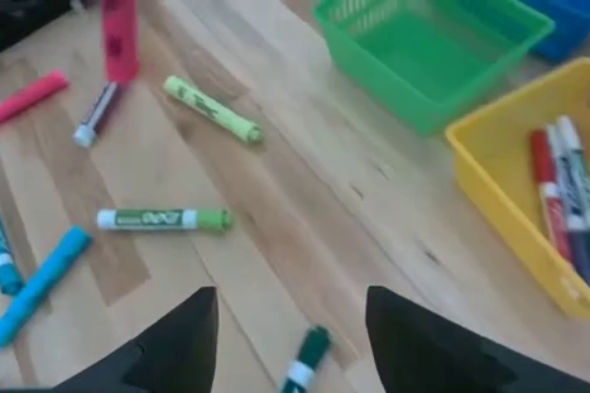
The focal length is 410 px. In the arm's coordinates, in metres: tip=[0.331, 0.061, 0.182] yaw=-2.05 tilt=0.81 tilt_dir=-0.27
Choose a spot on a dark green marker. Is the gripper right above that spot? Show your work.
Dark green marker: at (292, 374)
Spot straight below the gripper: (329, 371)
Gap right in the picture ≈ -0.025 m
Gap up in the picture ≈ -0.003 m
Picture right, in the arm's axes = (cos(yaw), sin(yaw)) = (cos(-2.05), sin(-2.05)) = (-0.461, -0.887)
Picture up, in the arm's axes = (-sin(yaw), cos(yaw)) = (0.887, -0.461)
Move = gap right * picture right + gap up * picture up = -0.025 * (-0.461, -0.887) + (-0.003) * (0.887, -0.461) = (0.009, 0.024) m
Target = tip + move = (0.331, 0.061) + (0.009, 0.024) = (0.340, 0.085) m
Length of the move = sqrt(0.009^2 + 0.024^2) = 0.026 m
Lined up (within 0.02 m)? 0.026 >= 0.02, so no
